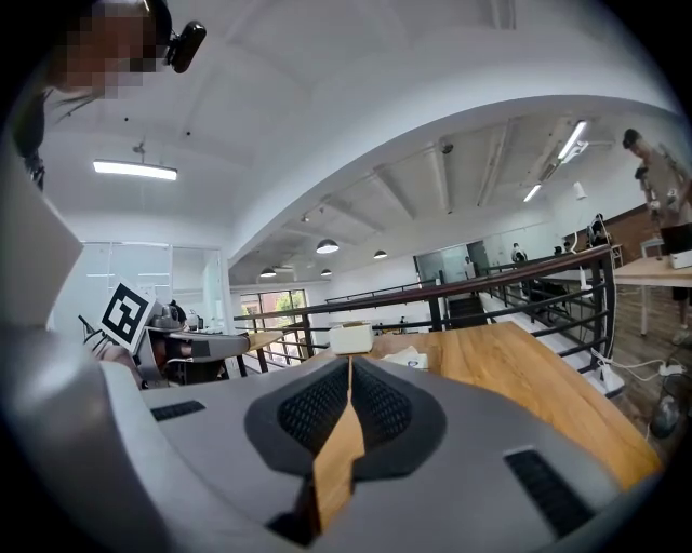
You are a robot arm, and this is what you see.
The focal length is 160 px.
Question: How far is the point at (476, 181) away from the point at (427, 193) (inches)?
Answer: 65.6

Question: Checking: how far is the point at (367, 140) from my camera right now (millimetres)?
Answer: 1299

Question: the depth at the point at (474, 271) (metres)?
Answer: 5.601

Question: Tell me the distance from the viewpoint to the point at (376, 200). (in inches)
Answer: 200.9

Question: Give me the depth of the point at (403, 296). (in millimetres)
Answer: 1141

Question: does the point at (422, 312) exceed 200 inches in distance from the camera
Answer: yes

